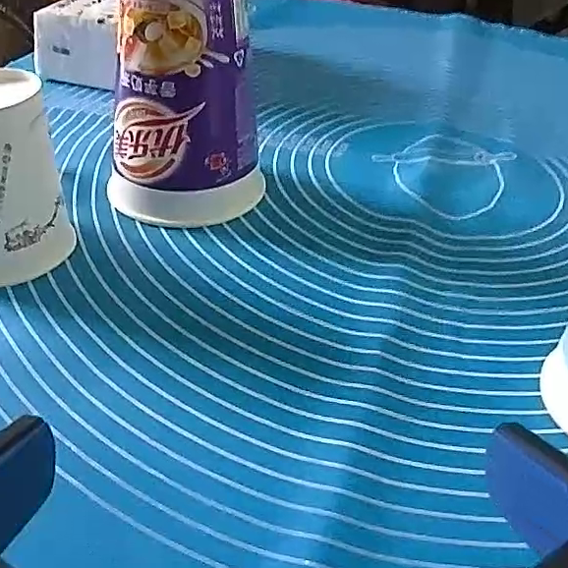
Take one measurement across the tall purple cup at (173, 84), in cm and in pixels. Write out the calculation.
Real span ≈ 6.1 cm
Edge pixels: (117, 84), (251, 84)
Apparent span = 251 - 117 = 134 px
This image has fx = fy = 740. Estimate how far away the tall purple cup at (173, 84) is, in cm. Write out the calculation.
Distance = focal length * real span / apparent span = 740 * 6.1 / 134 = 33.7 cm
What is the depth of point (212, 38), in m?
0.309
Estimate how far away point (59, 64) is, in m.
0.491
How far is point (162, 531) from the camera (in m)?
0.206
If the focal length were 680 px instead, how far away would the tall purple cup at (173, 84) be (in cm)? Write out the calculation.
Distance = focal length * real span / apparent span = 680 * 6.1 / 134 = 31.0 cm
